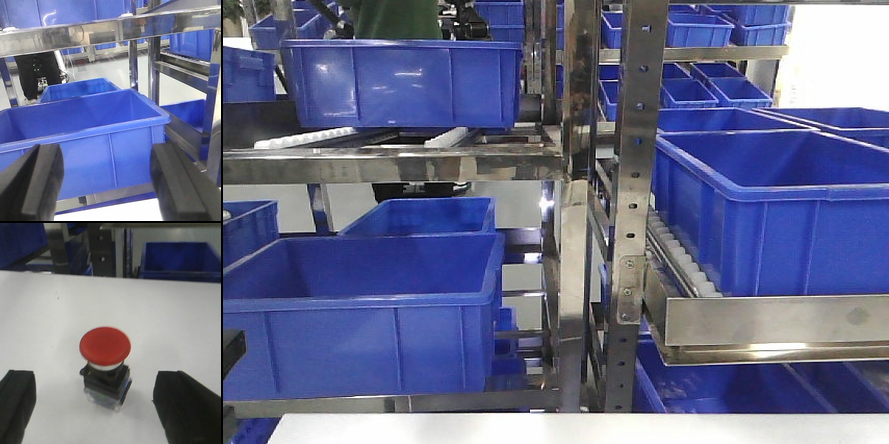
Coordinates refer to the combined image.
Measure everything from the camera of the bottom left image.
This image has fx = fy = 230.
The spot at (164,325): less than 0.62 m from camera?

Yes.

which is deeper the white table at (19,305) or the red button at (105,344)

The white table.

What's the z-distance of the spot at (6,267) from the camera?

Roughly 0.505 m.

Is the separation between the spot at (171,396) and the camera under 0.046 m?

No.

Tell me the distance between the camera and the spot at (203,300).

Roughly 0.303 m.

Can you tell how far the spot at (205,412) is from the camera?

Roughly 0.084 m.

